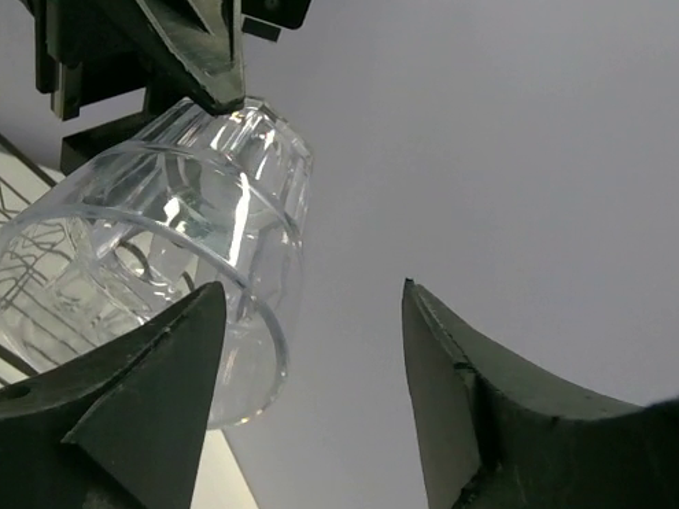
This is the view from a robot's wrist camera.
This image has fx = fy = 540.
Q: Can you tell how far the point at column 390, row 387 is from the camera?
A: Approx. 70.8 cm
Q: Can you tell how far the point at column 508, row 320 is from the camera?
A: Approx. 66.2 cm
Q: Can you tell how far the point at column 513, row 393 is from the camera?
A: Approx. 7.5 cm
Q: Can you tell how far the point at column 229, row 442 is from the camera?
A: Approx. 78.3 cm
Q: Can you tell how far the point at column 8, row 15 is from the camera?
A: Approx. 64.8 cm
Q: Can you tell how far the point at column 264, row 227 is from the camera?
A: Approx. 15.0 cm
